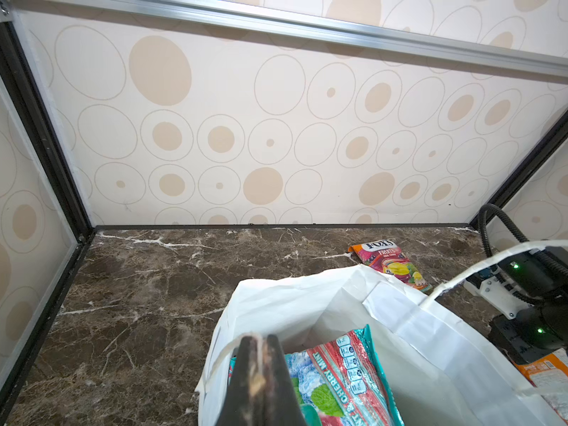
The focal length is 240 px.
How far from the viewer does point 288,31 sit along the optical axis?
0.394 meters

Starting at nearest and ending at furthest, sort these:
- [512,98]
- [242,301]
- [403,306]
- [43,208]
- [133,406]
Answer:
[242,301]
[403,306]
[133,406]
[43,208]
[512,98]

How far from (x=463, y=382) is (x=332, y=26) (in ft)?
1.543

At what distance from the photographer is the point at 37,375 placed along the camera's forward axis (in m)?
0.307

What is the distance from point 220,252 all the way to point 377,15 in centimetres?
53.2

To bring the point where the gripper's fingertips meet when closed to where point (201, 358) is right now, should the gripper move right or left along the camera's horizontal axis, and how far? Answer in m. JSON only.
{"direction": "left", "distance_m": 0.124}

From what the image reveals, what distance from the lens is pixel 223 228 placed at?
605 mm

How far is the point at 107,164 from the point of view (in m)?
0.473

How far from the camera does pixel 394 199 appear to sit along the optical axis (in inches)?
29.85

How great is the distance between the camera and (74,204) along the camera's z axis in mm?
472

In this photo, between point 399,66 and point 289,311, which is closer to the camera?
point 289,311

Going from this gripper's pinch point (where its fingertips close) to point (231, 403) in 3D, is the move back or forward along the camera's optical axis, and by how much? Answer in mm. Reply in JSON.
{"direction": "back", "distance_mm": 30}

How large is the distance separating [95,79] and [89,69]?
0.015 metres

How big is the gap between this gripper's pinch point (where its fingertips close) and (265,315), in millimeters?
142

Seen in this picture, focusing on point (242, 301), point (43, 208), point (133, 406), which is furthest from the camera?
point (43, 208)

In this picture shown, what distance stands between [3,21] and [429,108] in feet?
2.585

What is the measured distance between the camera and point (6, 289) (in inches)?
13.21

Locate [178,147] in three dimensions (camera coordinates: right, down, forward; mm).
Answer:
(-230, -133, 494)

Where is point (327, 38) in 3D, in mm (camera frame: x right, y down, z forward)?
(71, -277, 415)

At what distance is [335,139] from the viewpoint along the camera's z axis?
0.584 metres

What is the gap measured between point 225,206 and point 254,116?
0.230 meters

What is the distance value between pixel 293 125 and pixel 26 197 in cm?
52.8

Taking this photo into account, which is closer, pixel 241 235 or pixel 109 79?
pixel 109 79

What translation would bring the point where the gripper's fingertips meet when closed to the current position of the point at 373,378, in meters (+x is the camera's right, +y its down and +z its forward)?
(0.085, 0.079, 0.116)

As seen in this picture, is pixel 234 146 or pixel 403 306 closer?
pixel 403 306

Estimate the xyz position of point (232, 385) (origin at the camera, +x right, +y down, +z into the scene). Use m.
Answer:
(-0.015, 0.047, 0.069)

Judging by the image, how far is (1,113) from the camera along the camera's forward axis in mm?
327
